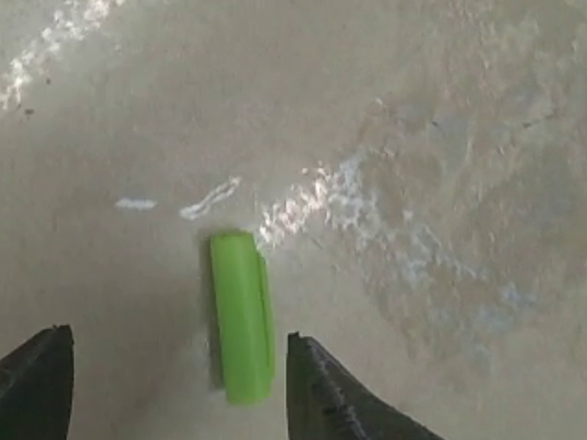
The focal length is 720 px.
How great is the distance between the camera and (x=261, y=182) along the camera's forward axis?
185 millimetres

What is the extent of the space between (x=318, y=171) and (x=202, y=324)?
0.050 metres

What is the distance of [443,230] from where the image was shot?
20.6 centimetres

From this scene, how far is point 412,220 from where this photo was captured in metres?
0.202

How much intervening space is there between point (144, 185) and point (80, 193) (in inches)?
0.62

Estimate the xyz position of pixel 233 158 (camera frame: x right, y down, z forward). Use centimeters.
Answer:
(-1.5, -1.6, 18.1)

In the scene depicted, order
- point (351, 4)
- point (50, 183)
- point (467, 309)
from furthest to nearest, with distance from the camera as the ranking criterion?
point (467, 309) → point (351, 4) → point (50, 183)

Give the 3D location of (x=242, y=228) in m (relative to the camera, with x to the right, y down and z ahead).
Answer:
(-0.013, 0.002, 0.184)

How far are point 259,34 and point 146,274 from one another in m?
0.066

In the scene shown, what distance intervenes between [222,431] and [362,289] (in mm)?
53

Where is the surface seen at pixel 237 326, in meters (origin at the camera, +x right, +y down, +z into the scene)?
(-0.014, 0.026, 0.179)

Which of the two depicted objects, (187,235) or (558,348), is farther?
(558,348)

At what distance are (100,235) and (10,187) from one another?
2.4 cm

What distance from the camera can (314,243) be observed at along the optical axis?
19.2 cm

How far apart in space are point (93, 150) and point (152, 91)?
0.067 ft

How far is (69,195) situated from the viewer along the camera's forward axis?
0.167 meters

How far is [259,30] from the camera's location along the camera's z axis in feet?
0.594

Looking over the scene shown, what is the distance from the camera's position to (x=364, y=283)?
19.8 centimetres

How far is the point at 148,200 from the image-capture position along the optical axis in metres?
0.174

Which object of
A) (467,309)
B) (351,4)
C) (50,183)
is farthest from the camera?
(467,309)

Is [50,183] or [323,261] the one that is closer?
[50,183]

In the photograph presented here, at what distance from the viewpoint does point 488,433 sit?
0.715ft
